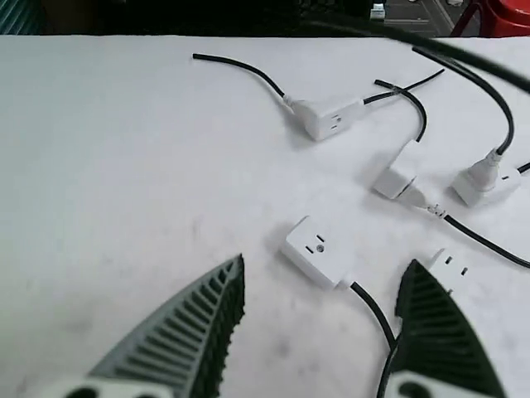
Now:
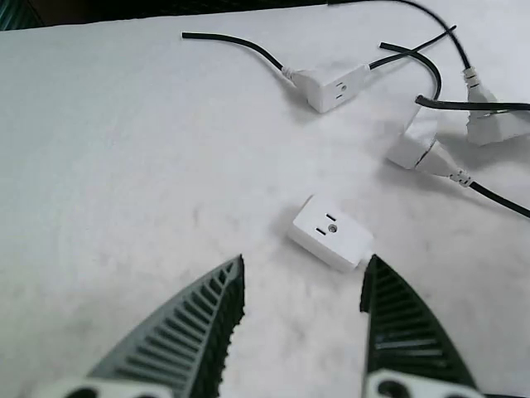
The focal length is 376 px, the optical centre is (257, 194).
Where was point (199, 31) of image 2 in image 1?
[210, 53]
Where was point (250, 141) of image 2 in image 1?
[249, 161]
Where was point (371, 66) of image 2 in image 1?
[365, 101]
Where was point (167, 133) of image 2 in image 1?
[173, 146]
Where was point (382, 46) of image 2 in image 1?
[376, 83]
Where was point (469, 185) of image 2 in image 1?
[444, 217]
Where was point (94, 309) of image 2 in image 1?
[95, 307]
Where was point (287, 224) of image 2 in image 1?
[280, 240]
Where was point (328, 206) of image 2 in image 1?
[319, 227]
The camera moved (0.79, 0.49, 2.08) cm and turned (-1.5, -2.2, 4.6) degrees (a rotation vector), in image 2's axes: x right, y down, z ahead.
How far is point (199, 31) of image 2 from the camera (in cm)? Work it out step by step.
Match in image 1: (210, 53)
Lens distortion: small
Without the rotation = (210, 53) rotated by (1.5, 2.2, -4.6) degrees = (213, 46)
Parallax in y = 46 - 31 = 15 px
Pixels from centre = 46 - 194 = -148 px
Depth = (focal length × move down - pixels from centre × move ahead) / parallax = (376 × 0.49 - (-148) × 2.08) / 15 = (184.24 - (-307.84)) / 15 = 492.08 / 15 = 32.8 cm
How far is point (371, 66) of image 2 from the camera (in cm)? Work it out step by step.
Match in image 1: (365, 101)
Lens distortion: small
Without the rotation = (365, 101) rotated by (1.5, 2.2, -4.6) degrees = (373, 80)
Parallax in y = 80 - 66 = 14 px
Pixels from centre = 80 - 194 = -114 px
Depth = (focal length × move down - pixels from centre × move ahead) / parallax = (376 × 0.49 - (-114) × 2.08) / 14 = (184.24 - (-237.12)) / 14 = 421.36 / 14 = 30.1 cm
